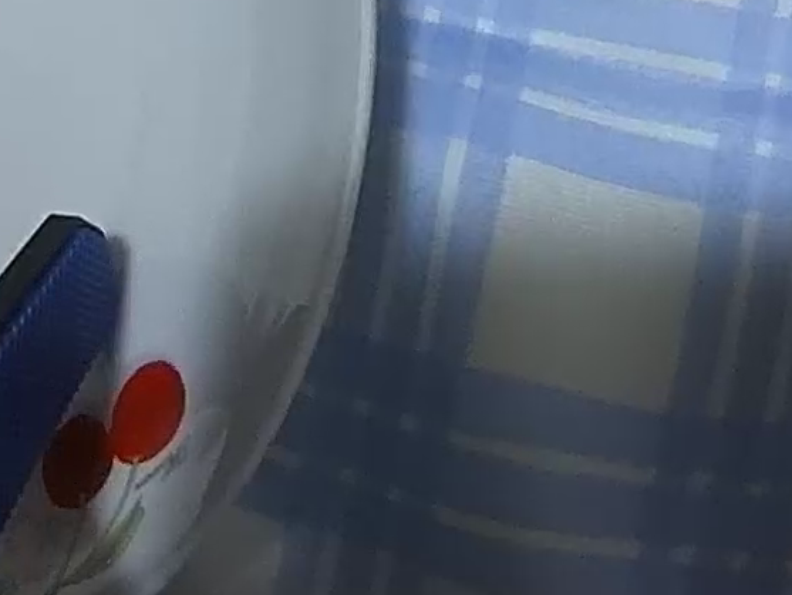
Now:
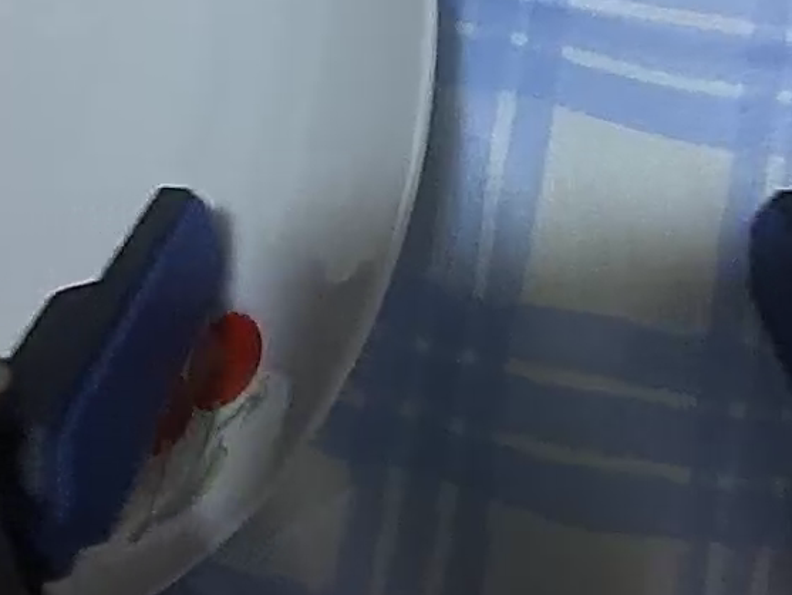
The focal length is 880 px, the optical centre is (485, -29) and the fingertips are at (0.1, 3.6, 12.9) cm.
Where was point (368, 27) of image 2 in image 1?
[309, 65]
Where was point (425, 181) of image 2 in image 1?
[361, 232]
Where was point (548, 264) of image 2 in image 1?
[496, 326]
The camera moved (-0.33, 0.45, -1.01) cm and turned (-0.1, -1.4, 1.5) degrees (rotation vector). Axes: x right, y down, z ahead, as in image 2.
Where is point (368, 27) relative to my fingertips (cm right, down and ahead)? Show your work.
Same point in image 1: (309, 65)
Lens distortion: small
Without the rotation = (309, 65) rotated by (0.1, 1.4, -1.5) degrees = (334, 67)
Parallax in y = 67 − 27 = 40 px
Pixels from centre = 67 − (-29) = 96 px
Depth = (focal length × move down − pixels from centre × move ahead) / parallax = (880 × 0.45 − 96 × (-1.01)) / 40 = (396 − (-96.96)) / 40 = 492.96 / 40 = 12.3 cm
Right of the camera = (x − centre x) × depth / focal length = (368 − 485) × 12.3 / 880 = -1.6 cm
Down from the camera = (y − centre y) × depth / focal length = (27 − (-29)) × 12.3 / 880 = 0.8 cm
From the fingertips = (right, down, depth) − fingertips = (-1.6, 0.8, 12.3) − (0.1, 3.6, 12.9) = (-1.7, -2.8, -0.6) cm
If I closed now, would that point be between the fingertips? no
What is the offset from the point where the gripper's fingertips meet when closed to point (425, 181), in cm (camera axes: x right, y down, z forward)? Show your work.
Same point in image 1: (361, 232)
Lens distortion: too large to triangulate
Estimated depth ≈ 12.2 cm
Right of the camera = (x − centre x) × depth / focal length = (425 − 485) × 12.2 / 880 = -0.8 cm
Down from the camera = (y − centre y) × depth / focal length = (181 − (-29)) × 12.2 / 880 = 2.9 cm
From the fingertips = (right, down, depth) − fingertips = (-0.8, 2.9, 12.2) − (0.1, 3.6, 12.9) = (-0.9, -0.7, -0.7) cm
If I closed now, would that point be between the fingertips? yes
